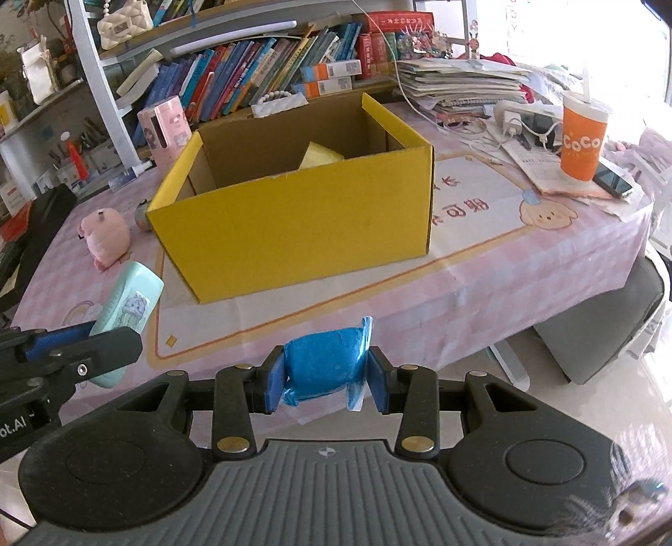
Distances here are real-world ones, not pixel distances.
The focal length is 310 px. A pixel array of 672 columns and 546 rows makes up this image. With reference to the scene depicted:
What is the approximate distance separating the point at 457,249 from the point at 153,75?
74.1 cm

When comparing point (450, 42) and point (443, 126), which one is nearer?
point (443, 126)

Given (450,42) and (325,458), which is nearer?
(325,458)

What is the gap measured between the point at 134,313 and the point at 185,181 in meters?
0.22

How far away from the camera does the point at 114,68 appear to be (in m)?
0.56

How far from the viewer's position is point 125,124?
60.7cm

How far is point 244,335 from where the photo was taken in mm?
275

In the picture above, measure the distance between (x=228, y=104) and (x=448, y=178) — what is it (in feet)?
1.93

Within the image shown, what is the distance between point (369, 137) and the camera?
40.1 cm

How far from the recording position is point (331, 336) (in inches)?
5.24

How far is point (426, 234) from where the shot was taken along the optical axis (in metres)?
0.29

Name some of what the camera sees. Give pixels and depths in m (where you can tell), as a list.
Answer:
- orange cup [583, 141]
- phone [613, 179]
- blue wrapped packet [327, 363]: 0.126 m

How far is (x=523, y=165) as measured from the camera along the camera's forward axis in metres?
0.40

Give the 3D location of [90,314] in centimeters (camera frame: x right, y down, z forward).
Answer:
(-30.4, 4.6, 32.7)

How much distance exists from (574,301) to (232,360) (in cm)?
49.7

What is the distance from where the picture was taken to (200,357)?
265mm

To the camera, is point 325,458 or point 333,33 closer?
point 325,458

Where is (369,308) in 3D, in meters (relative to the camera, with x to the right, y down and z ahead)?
(0.040, 0.026, 0.276)
